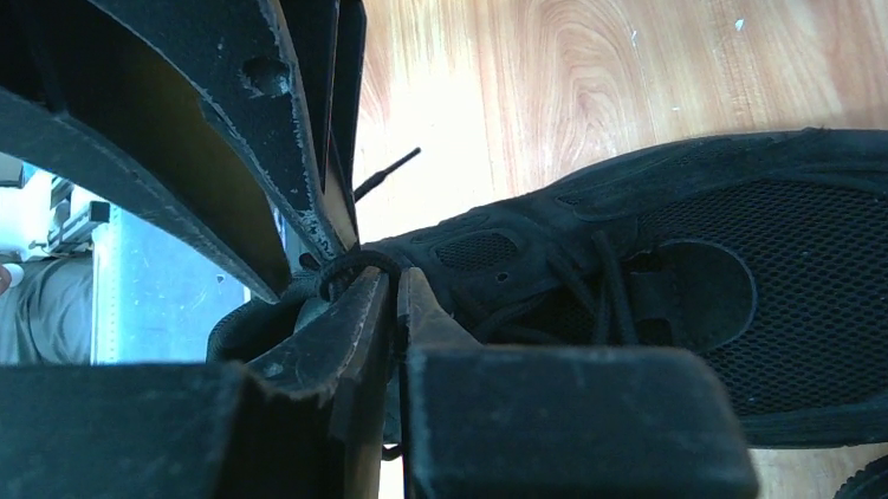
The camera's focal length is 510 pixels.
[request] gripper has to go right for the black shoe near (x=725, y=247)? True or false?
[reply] true
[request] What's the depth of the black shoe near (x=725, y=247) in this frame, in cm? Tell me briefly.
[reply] I'd estimate 12 cm.
